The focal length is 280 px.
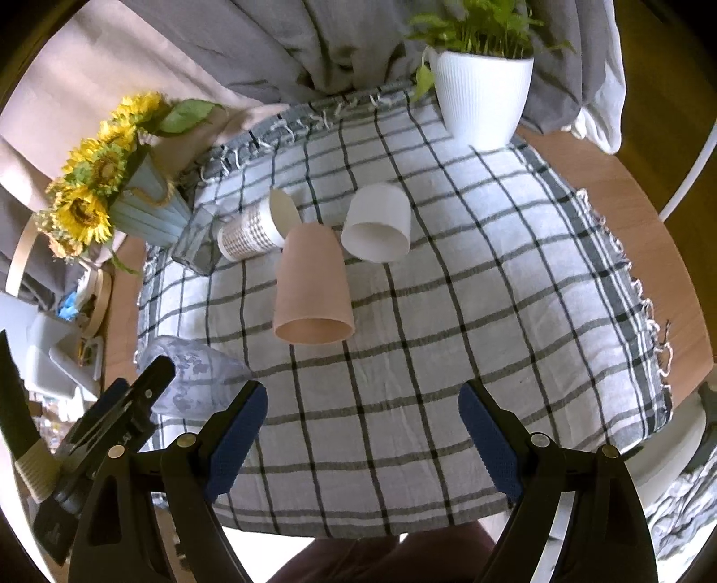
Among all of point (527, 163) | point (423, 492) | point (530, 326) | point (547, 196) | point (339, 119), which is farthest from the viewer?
point (339, 119)

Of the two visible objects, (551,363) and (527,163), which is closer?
(551,363)

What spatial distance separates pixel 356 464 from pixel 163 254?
470 millimetres

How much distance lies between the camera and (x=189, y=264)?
0.321 meters

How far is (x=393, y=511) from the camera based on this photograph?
7.98 inches

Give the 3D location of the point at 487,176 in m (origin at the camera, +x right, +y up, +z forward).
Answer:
(0.163, 0.172, 0.303)

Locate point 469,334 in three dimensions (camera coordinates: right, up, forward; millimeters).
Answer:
(101, -25, 246)

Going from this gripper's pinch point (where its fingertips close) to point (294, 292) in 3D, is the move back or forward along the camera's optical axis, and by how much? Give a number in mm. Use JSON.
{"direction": "forward", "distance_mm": 97}

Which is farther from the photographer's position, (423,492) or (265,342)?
(265,342)

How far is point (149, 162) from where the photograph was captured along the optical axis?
0.279 m

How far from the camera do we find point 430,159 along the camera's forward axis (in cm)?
33.3

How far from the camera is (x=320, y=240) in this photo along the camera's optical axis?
25.4cm

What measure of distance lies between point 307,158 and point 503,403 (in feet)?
1.401

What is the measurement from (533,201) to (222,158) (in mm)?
516

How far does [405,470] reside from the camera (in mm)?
216

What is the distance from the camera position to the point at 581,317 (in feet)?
0.719

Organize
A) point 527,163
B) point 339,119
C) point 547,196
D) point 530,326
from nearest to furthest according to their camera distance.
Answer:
point 530,326, point 547,196, point 527,163, point 339,119

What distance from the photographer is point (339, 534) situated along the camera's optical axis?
20.3 centimetres

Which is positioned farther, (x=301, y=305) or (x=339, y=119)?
(x=339, y=119)

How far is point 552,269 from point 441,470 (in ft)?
0.761

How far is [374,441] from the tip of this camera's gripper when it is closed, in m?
0.134

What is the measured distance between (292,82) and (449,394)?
1.662 ft

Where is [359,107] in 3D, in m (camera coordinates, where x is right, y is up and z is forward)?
(-0.005, 0.350, 0.391)

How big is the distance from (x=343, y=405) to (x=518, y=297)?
20.3 centimetres

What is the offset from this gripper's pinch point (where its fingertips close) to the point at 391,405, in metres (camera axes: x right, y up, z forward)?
(0.026, -0.052, 0.111)

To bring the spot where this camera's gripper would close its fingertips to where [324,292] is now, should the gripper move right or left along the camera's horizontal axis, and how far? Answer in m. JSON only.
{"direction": "left", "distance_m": 0.033}

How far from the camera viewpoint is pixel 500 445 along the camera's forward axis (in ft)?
0.239
